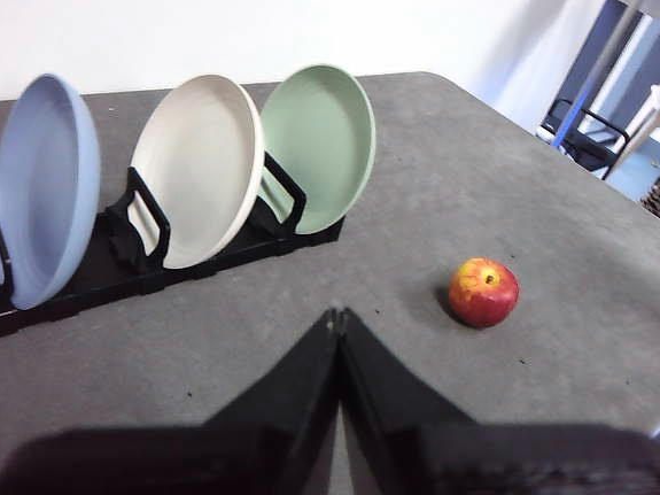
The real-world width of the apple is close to 3.0 in.
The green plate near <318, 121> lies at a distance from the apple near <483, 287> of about 10.7 in.
